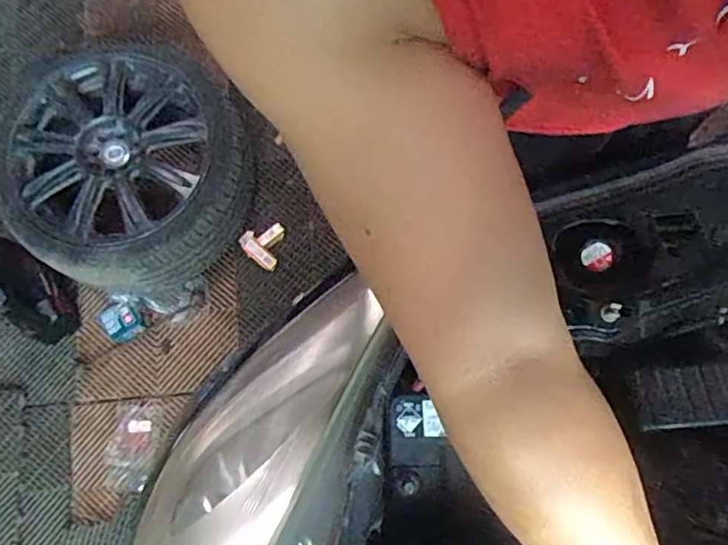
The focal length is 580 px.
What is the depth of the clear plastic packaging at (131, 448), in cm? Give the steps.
Opposite edges: (140, 401), (121, 494)
True size ≈ 22.4 cm
Size in pixels = sqrt((140 - 121)^2 + (494 - 401)^2) = 95 px
Depth = focal length * true size / size in pixels = 580 * 22.4 / 95 = 136.8 cm
